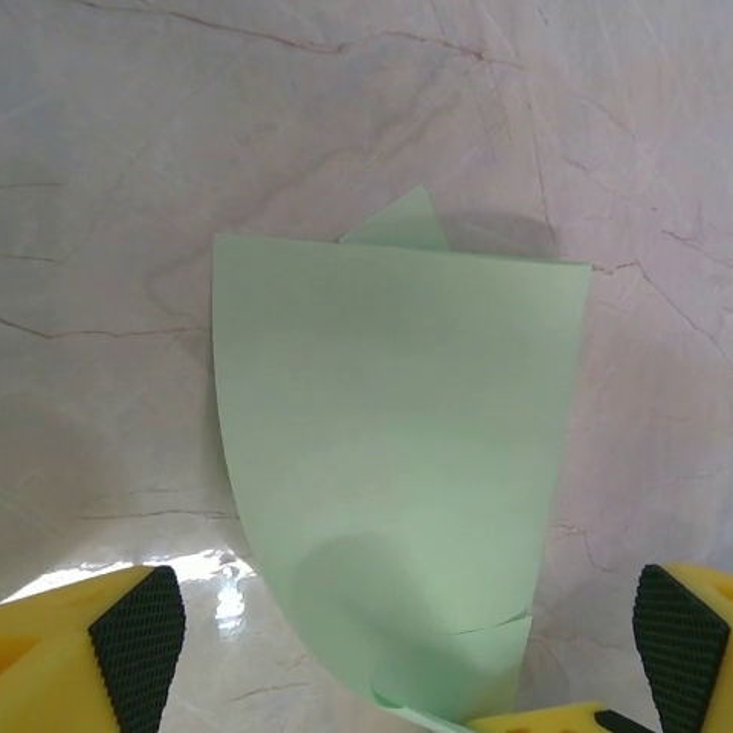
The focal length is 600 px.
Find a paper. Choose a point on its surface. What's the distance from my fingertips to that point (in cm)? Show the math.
Where the fingertips would meet: at (407, 595), depth ≈ 9.3 cm
Paper: at (396, 381), depth ≈ 13.4 cm
Ahead = object depth - fingertip depth = 13.4 - 9.3 = 4.1 cm
Right of the fingertips ≈ -0.2 cm
Down from the fingertips ≈ -3.2 cm
Straight-line distance = √(ahead² + right² + down²) = √(4.1² + (-0.2)² + (-3.2)²) = 5.2 cm
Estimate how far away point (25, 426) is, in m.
0.096
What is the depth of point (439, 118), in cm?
13.1
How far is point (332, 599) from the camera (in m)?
0.138
